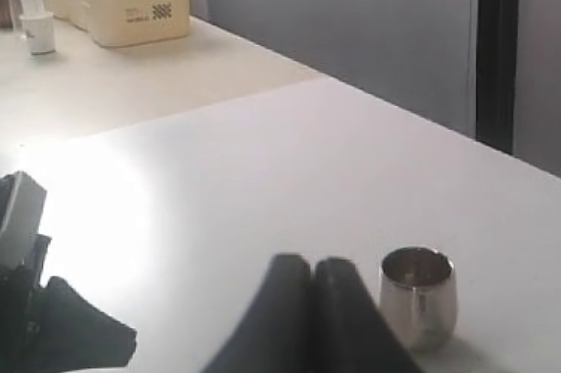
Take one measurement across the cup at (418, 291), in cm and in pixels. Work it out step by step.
True size: about 9.3 cm
Edge pixels: (418, 246), (418, 351)
Size in the image = 351 - 246 = 105 px
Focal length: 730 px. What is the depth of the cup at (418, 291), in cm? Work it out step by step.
Distance = focal length * true size / size in the image = 730 * 9.3 / 105 = 64.7 cm
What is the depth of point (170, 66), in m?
1.605
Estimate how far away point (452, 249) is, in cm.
83.5
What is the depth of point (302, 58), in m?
2.124
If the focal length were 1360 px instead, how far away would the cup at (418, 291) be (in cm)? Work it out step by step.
Distance = focal length * true size / size in the image = 1360 * 9.3 / 105 = 120.5 cm
